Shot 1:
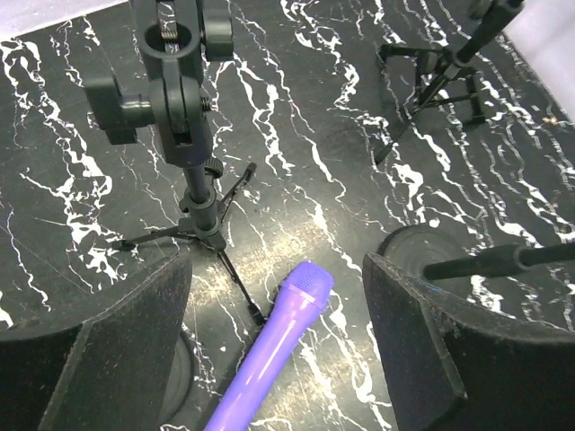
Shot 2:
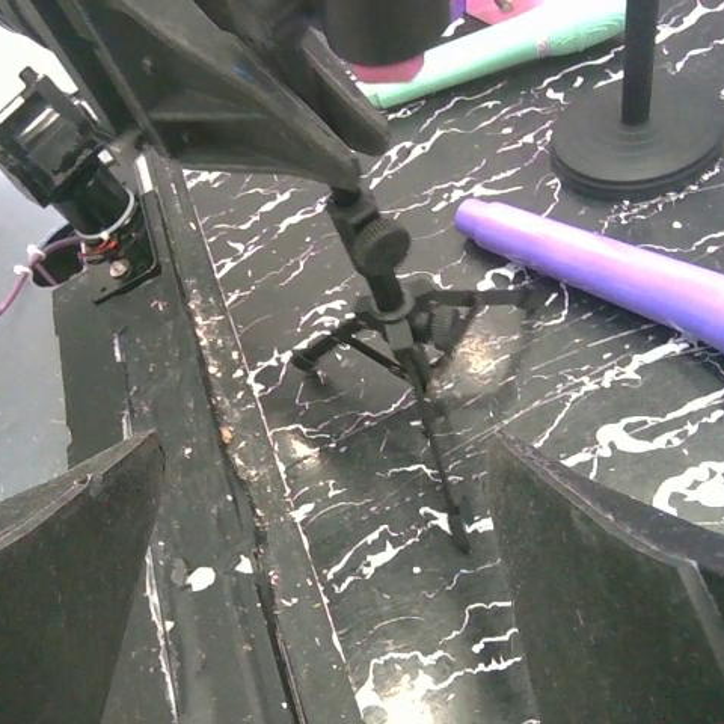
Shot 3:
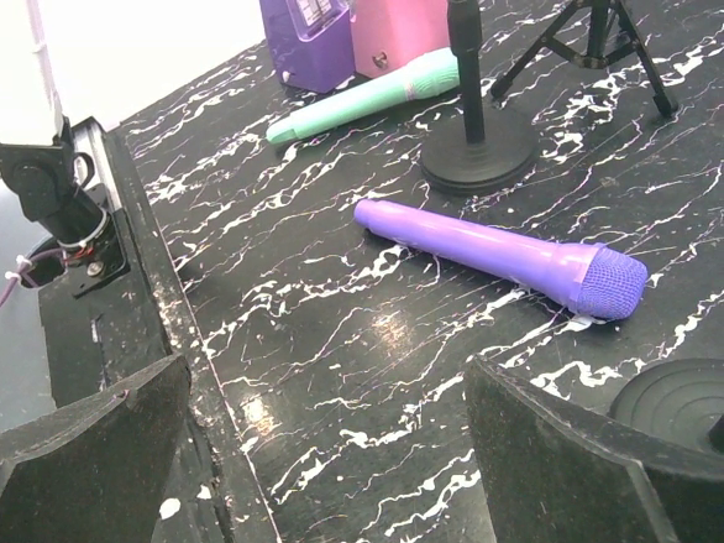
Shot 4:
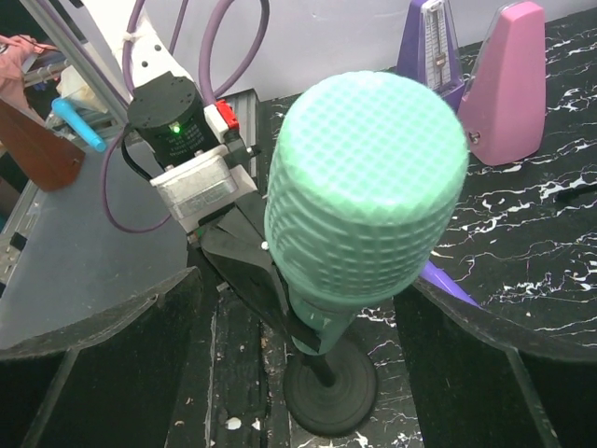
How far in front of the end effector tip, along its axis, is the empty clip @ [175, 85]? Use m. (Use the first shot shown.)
0.023m
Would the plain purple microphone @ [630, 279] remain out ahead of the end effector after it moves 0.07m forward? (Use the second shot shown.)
yep
